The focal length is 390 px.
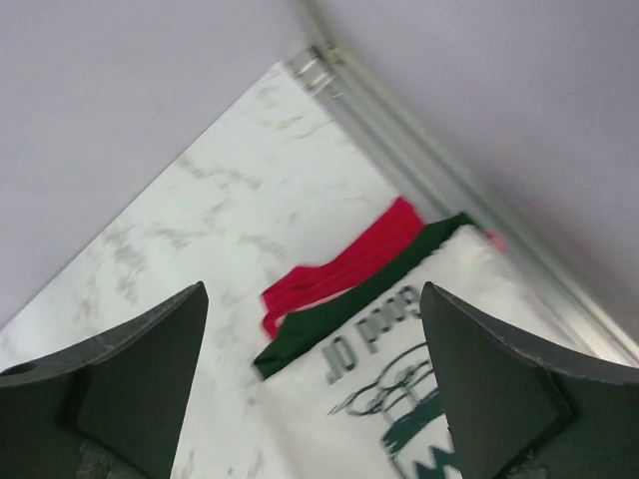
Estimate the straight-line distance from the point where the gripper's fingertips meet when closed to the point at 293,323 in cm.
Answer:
21.7

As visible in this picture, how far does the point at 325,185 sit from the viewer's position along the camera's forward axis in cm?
46.7

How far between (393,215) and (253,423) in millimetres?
281

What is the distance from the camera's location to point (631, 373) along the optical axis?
0.069m

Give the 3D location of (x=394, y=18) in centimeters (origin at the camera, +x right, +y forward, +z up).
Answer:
(6.0, 30.1, 17.3)

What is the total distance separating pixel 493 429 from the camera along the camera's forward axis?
0.090 m

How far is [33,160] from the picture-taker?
0.448 metres

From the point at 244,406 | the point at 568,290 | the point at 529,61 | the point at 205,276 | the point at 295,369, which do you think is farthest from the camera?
the point at 205,276

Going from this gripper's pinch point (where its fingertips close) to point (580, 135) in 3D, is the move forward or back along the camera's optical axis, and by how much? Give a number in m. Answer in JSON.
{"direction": "forward", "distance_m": 0.067}

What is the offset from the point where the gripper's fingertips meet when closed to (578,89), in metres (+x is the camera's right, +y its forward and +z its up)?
(0.130, 0.041, 0.095)

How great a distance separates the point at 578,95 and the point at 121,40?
41.7cm

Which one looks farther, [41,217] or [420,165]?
[41,217]

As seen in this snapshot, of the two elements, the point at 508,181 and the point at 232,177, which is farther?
the point at 232,177

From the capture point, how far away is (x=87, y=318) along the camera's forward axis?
22.43 inches

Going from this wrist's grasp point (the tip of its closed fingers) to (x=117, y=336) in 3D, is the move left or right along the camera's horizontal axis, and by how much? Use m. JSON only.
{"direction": "left", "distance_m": 0.047}

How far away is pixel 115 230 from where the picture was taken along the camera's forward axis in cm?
58.6

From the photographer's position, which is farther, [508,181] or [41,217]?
[41,217]

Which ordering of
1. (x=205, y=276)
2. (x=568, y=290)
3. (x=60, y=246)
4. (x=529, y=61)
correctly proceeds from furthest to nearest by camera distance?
(x=60, y=246), (x=205, y=276), (x=568, y=290), (x=529, y=61)

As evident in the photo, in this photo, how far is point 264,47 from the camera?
505 millimetres

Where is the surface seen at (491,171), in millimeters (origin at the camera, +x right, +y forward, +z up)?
(164, 365, 65)

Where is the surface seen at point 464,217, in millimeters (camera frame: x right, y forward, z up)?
(127, 337, 20)

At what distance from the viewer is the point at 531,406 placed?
74 mm

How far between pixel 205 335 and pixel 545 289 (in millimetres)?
386

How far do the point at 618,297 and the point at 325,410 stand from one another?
0.260 metres

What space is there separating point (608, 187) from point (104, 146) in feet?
1.697

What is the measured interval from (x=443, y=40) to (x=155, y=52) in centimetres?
32.4

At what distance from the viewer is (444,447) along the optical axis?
0.269 m
